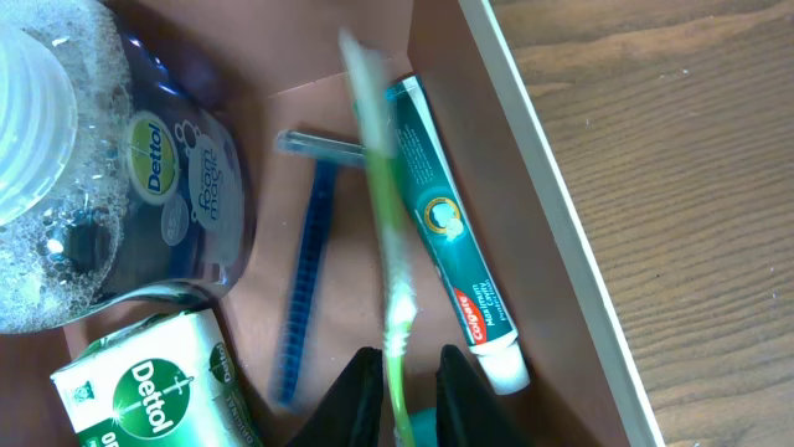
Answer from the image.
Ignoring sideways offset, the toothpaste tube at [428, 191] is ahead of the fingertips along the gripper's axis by 9.2 centimeters.
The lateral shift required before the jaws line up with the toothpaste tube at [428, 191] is 1.3 centimeters right.
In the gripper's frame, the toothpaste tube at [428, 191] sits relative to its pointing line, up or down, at 0.8 centimeters up.
